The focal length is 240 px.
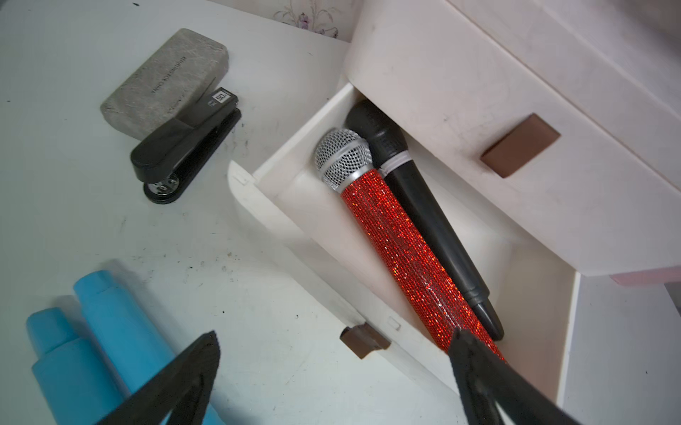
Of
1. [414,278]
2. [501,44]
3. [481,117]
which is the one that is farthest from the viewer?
[414,278]

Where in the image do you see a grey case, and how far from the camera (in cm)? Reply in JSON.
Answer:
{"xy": [166, 77], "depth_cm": 28.3}

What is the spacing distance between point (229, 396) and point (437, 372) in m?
0.194

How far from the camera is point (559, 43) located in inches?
4.64

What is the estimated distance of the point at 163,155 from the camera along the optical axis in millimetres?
226

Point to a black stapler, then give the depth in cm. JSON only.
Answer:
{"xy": [184, 147], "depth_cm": 24.7}

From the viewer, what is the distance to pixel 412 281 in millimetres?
187

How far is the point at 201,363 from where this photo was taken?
8.4 centimetres

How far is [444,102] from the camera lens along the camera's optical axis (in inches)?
6.30

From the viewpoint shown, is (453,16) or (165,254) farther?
(165,254)

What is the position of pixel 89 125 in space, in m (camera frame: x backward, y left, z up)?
(-0.270, 0.280, 0.089)

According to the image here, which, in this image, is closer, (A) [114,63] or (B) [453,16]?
(B) [453,16]

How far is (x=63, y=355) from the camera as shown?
0.597 feet

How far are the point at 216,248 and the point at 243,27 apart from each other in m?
0.348

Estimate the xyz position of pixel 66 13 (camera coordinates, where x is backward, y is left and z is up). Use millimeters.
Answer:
(-311, 351, 239)

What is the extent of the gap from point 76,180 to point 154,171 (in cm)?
10.2

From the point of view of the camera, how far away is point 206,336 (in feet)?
0.295

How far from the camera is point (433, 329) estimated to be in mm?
185

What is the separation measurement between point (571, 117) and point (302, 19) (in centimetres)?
46.5
